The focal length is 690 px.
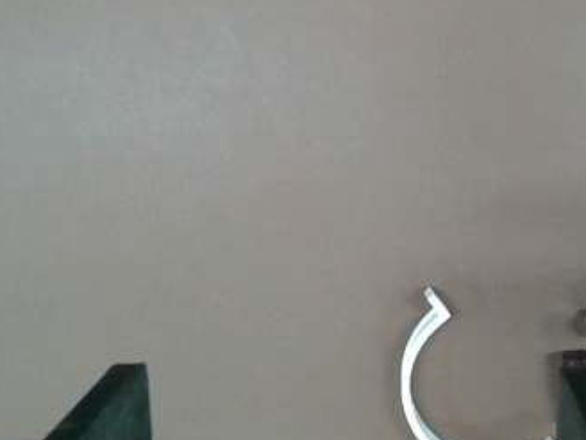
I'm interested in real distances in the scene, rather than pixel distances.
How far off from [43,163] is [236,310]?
221 millimetres

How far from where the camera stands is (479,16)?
0.593 meters

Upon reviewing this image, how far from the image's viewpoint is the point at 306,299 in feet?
2.117

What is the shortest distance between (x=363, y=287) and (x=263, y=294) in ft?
0.299

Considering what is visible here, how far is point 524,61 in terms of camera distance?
1.941ft

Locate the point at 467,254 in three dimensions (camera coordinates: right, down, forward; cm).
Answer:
(15.8, 3.2, 61.9)

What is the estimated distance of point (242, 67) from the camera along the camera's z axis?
62.9 cm

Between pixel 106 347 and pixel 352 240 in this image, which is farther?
pixel 106 347

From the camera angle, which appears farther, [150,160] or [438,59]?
[150,160]

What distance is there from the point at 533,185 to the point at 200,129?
305 mm

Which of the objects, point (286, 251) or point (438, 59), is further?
point (286, 251)

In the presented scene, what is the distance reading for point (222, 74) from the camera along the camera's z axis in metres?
0.633

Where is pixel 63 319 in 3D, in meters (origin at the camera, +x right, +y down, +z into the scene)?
(-0.206, 0.088, 0.681)

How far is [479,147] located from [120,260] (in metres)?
0.342

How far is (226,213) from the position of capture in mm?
647

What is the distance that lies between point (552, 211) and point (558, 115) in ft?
0.287

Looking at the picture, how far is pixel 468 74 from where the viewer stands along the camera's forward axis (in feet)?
1.969

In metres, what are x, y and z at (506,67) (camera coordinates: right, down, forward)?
(0.191, -0.137, 0.594)

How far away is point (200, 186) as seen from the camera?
0.648m

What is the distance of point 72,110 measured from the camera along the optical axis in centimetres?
65.7

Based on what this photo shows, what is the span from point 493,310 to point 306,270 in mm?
174
